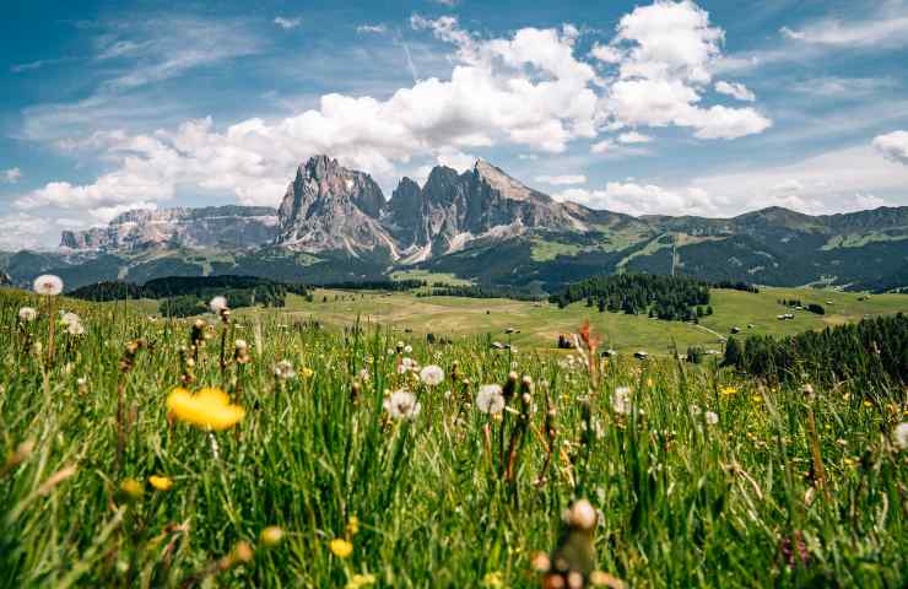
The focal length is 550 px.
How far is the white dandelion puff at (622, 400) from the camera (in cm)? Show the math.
Edge pixels: (621, 386), (621, 414)
Actual span ≈ 24.8 cm
Span in pixels = 414 - 386 = 28 px
Distance from the camera = focal length × actual span / span in pixels = 550 × 24.8 / 28 = 487.1 cm
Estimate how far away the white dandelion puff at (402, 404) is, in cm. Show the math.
Edge pixels: (382, 405), (421, 405)
Actual span ≈ 25.3 cm
Span in pixels = 421 - 382 = 39 px
Distance from the camera = focal length × actual span / span in pixels = 550 × 25.3 / 39 = 356.8 cm
